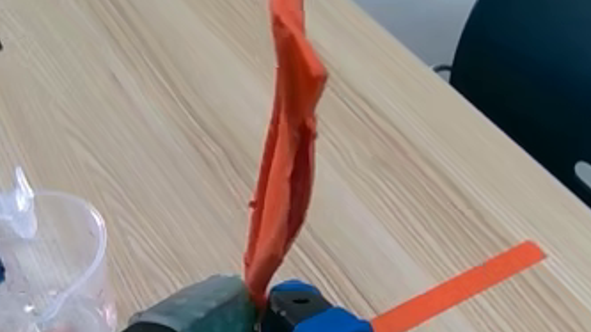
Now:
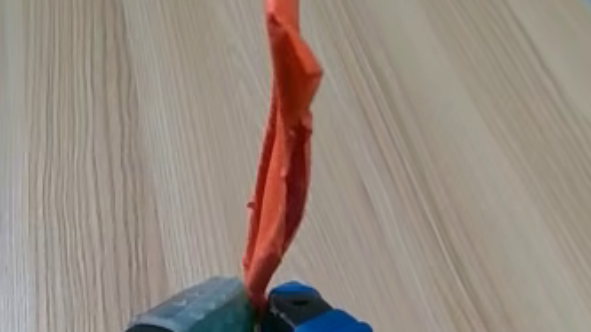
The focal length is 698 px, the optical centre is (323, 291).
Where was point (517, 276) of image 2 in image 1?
[236, 112]
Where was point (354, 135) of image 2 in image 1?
[103, 50]
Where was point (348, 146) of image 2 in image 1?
[100, 57]
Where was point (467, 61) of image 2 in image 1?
out of view
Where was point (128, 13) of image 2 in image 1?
out of view
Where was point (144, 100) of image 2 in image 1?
out of view
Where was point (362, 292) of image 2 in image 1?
[125, 144]
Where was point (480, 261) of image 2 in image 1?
[208, 109]
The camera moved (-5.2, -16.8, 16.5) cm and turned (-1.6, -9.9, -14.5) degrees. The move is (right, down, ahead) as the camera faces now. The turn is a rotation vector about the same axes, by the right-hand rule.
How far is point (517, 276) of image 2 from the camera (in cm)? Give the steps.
In image 1: (236, 112)
Lens distortion: small
Corrected for the turn = (236, 112) rotated by (1.6, 9.9, 14.5) degrees = (406, 90)
Disparity in y = 90 - 276 = -186 px
Pixels from centre = 90 - 291 = -201 px
Depth = (focal length · move down - pixels from centre · move ahead) / disparity = (698 · (-16.8) - (-201) · 16.5) / (-186) = (-11726.4 - (-3316.5)) / (-186) = -8409.9 / (-186) = 45.2 cm
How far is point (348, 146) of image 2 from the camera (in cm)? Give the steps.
In image 1: (100, 57)
Lens distortion: small
Corrected for the turn = (100, 57) rotated by (1.6, 9.9, 14.5) degrees = (290, 10)
Disparity in y = 10 - 146 = -136 px
Pixels from centre = 10 - 291 = -281 px
Depth = (focal length · move down - pixels from centre · move ahead) / disparity = (698 · (-16.8) - (-281) · 16.5) / (-136) = (-11726.4 - (-4636.5)) / (-136) = -7089.9 / (-136) = 52.1 cm
